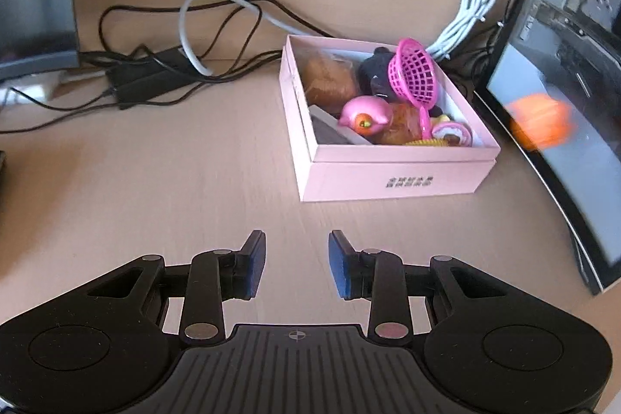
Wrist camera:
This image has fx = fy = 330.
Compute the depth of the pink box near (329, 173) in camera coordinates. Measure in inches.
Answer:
about 10.4 inches
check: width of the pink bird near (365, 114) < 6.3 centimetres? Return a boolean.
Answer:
true
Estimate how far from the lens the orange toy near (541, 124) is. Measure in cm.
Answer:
about 32.6 centimetres
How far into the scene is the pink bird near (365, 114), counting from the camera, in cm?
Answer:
about 27.7 centimetres
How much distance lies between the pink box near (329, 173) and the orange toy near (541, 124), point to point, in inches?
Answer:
about 11.7 inches
